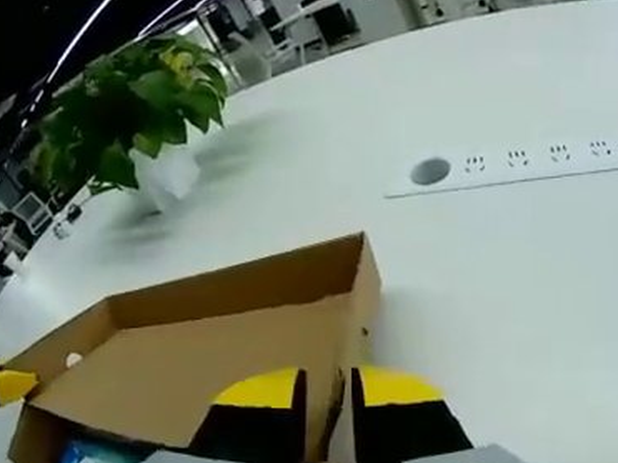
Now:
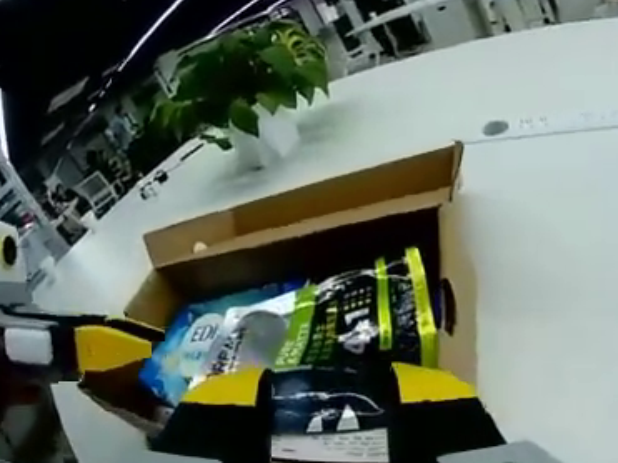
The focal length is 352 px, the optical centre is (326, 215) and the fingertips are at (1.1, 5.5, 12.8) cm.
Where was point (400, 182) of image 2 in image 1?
[292, 282]
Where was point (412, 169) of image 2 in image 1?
[311, 263]
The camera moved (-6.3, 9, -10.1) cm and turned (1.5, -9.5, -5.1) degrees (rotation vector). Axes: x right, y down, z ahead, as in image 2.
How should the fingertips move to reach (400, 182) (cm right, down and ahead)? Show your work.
Match in image 1: (292, 282)
Lens distortion: small
With the camera's turn undone = (292, 282) rotated by (-1.5, 9.5, 5.1) degrees = (344, 291)
Disparity in y = 291 - 182 = 109 px
Pixels from centre = 291 - 215 = 76 px
Depth = (focal length · move down - pixels from centre · move ahead) / disparity = (352 · 9 - 76 · (-10.1)) / 109 = (3168 - (-767.6)) / 109 = 3935.6 / 109 = 36.1 cm
Right of the camera ≈ 7.7 cm
Down from the camera ≈ -3.5 cm
From the fingertips = (right, down, depth) - fingertips = (7.7, -3.5, 36.1) - (1.1, 5.5, 12.8) = (6.6, -9.0, 23.3) cm
Between the fingers? no
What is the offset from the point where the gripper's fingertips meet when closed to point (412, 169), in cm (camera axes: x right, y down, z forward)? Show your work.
Match in image 1: (311, 263)
Lens distortion: small
With the camera's turn undone = (311, 263) rotated by (-1.5, 9.5, 5.1) degrees = (365, 274)
Disparity in y = 274 - 169 = 105 px
Pixels from centre = 274 - 215 = 59 px
Depth = (focal length · move down - pixels from centre · move ahead) / disparity = (352 · 9 - 59 · (-10.1)) / 105 = (3168 - (-595.9)) / 105 = 3763.9 / 105 = 35.8 cm
Right of the camera ≈ 9.0 cm
Down from the camera ≈ -4.9 cm
From the fingertips = (right, down, depth) - fingertips = (9.0, -4.9, 35.8) - (1.1, 5.5, 12.8) = (7.9, -10.4, 23.0) cm
Between the fingers? no
